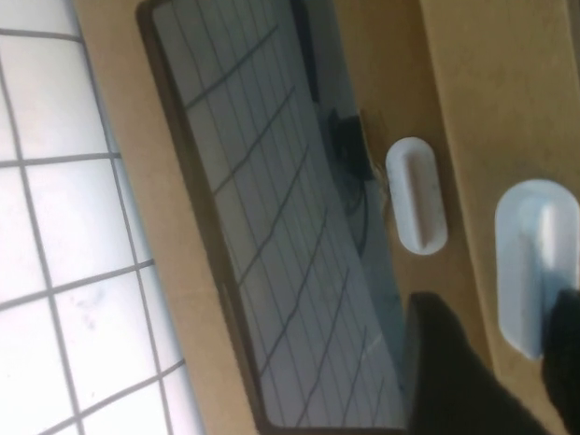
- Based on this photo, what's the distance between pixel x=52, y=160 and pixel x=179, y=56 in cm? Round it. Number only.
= 6
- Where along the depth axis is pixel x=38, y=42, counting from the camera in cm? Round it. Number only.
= 22
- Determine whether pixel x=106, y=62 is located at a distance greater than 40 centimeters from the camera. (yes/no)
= no
